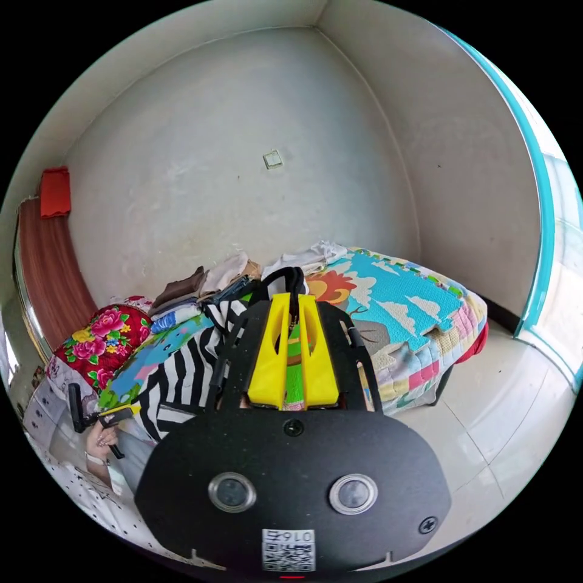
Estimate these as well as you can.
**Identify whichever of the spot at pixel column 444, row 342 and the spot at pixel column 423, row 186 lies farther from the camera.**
the spot at pixel column 423, row 186

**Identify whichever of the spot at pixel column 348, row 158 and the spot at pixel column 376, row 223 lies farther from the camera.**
the spot at pixel column 376, row 223

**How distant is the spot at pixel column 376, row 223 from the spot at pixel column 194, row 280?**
about 66.7 inches

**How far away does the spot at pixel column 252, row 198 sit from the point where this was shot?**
about 47.8 inches

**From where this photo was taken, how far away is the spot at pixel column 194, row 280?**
about 43.9 inches

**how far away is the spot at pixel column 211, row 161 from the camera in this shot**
about 40.7 inches

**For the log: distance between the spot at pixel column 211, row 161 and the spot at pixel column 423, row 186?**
about 77.7 inches

